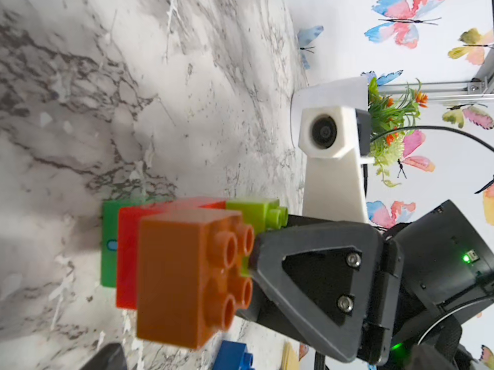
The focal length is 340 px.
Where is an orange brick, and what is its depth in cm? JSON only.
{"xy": [192, 243], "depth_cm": 8.8}
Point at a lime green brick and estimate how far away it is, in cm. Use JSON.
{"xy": [262, 212], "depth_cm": 14.9}
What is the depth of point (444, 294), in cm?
21.5
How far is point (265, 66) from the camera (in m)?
0.383
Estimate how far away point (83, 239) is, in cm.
12.7
